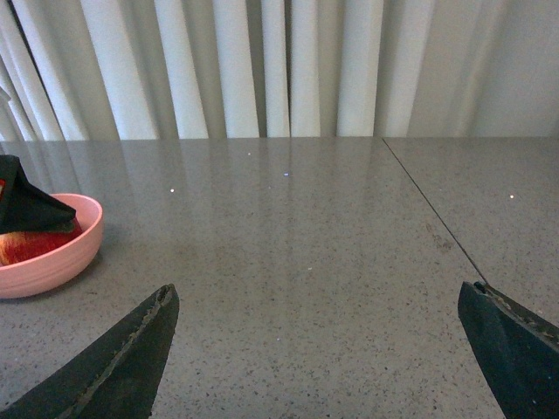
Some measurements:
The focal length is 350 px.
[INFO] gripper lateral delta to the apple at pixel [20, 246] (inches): 9.5 left
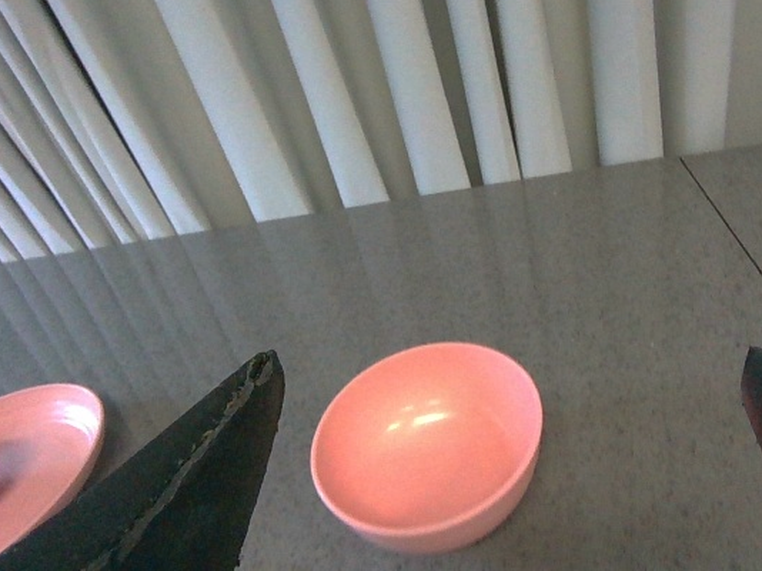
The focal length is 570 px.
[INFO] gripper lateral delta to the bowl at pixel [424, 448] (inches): 1.0 left
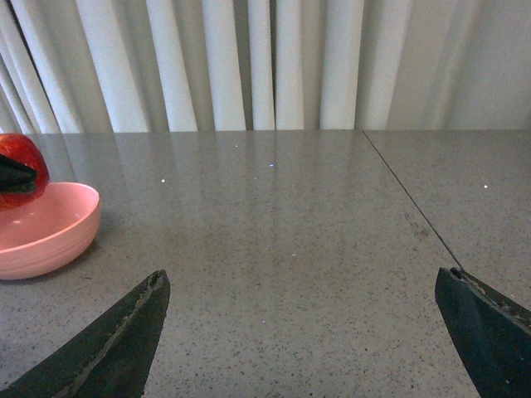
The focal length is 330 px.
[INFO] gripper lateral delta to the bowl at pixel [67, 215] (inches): 9.6 left
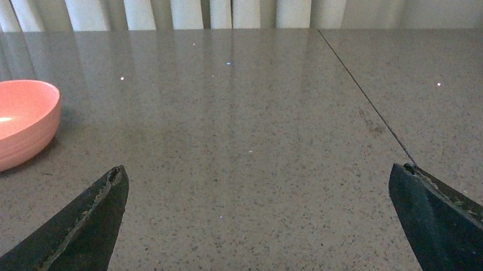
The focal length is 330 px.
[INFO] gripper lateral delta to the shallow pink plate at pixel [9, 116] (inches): 10.5 left
